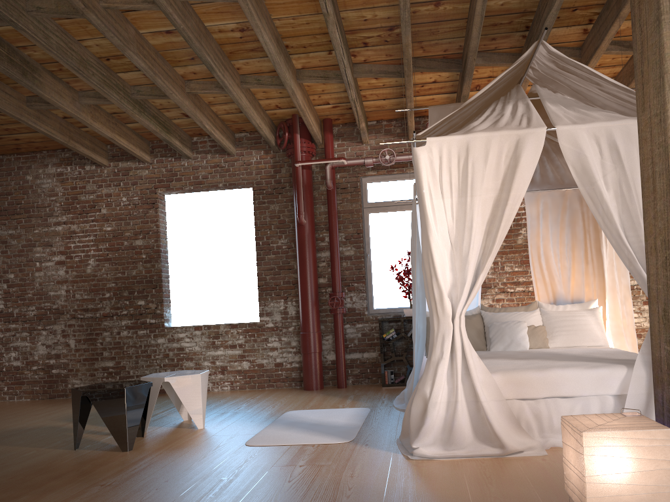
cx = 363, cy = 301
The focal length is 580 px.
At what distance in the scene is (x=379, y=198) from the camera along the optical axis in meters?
7.49

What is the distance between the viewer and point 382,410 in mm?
5480

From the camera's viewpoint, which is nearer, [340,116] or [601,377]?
[601,377]

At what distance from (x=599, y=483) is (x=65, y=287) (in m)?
7.56

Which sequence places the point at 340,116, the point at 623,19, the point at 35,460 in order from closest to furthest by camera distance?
the point at 35,460
the point at 623,19
the point at 340,116

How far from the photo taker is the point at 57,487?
11.6 feet

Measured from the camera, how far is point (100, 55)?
539cm

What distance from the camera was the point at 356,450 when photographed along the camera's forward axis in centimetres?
401

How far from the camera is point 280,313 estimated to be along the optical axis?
751cm

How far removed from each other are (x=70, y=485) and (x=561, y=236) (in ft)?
15.9

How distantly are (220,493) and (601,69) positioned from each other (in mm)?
5780

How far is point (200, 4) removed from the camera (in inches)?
184

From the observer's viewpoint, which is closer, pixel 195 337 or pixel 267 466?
pixel 267 466

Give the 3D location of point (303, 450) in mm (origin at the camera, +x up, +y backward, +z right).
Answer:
(-1066, -4120, -427)

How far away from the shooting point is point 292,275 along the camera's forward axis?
24.6ft

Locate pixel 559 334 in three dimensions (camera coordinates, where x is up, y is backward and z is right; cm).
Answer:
(-33, -558, 190)

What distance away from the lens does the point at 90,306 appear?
7761mm

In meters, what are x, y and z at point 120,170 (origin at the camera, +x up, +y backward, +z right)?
(1.74, -7.73, -3.26)

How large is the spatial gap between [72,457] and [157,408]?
216 cm

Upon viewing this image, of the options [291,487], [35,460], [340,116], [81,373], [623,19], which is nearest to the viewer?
[291,487]

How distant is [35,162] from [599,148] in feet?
24.0

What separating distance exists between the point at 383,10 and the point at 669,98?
11.3 ft

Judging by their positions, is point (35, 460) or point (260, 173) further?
point (260, 173)
